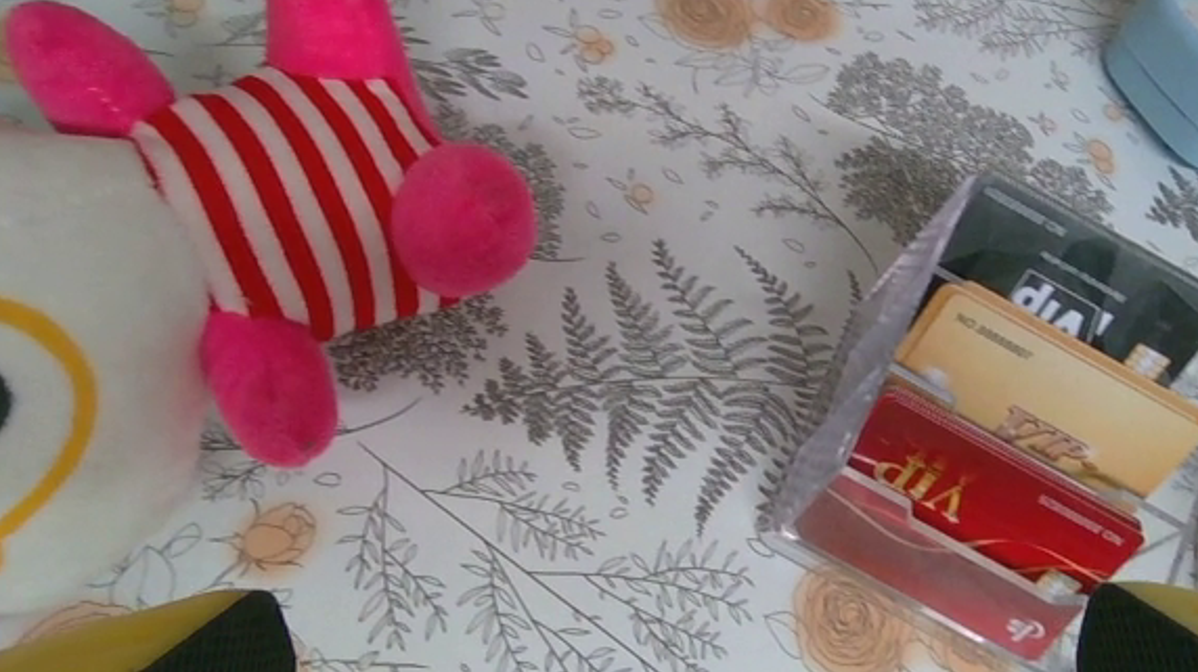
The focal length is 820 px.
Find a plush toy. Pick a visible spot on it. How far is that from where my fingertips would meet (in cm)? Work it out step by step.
Where the fingertips would meet: at (682, 624), depth: about 9.4 cm
Plush toy: at (183, 245), depth: about 18.8 cm
Forward = object depth - fingertip depth = 18.8 - 9.4 = 9.4 cm
Right of the fingertips: about -11.4 cm
Down from the fingertips: about -5.3 cm
Straight-line distance = sqrt(forward^2 + right^2 + down^2) = sqrt(9.4^2 + (-11.4)^2 + (-5.3)^2) = 15.7 cm
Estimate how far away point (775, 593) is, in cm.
25.5
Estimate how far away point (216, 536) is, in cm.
22.9
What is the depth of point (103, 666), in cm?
7.1
